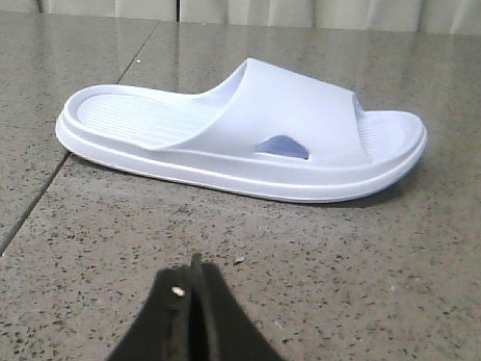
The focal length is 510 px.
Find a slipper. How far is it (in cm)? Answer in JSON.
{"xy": [276, 132], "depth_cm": 30.0}
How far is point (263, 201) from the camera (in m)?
0.305
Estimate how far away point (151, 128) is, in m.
0.344
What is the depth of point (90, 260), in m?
0.252
